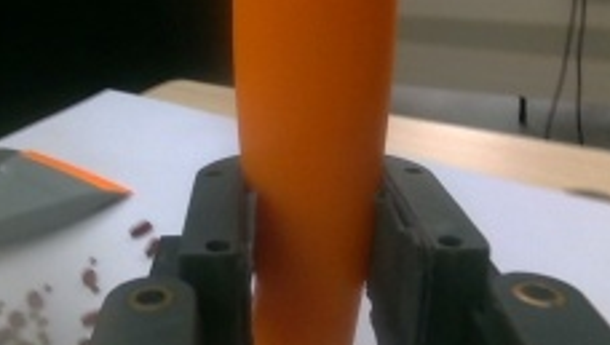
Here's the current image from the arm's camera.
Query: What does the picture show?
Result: A dark gripper holds an upright orange cylindrical object over a white surface, with small brown bits and a grey, orange-edged object at the left.
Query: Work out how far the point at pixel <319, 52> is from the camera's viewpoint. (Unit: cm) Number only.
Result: 8.2
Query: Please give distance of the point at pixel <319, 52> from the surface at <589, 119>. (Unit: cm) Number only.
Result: 165.2
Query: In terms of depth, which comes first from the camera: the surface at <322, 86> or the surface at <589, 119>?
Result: surface at <322, 86>
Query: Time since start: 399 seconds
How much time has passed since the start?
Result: 399 seconds have passed since the start.
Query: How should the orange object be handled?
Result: Keep a firm, even grip on both sides and move it slowly so it stays upright.
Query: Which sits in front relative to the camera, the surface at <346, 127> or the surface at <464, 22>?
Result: surface at <346, 127>
